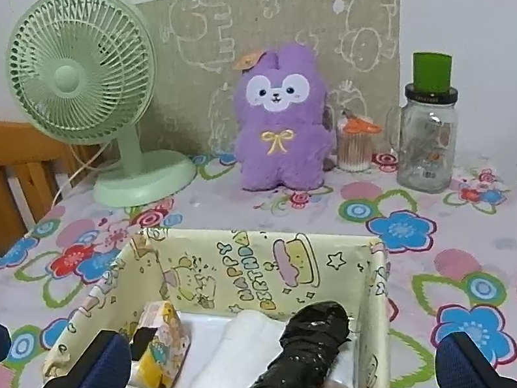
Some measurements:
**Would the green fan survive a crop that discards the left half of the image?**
no

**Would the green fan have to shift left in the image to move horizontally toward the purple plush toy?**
no

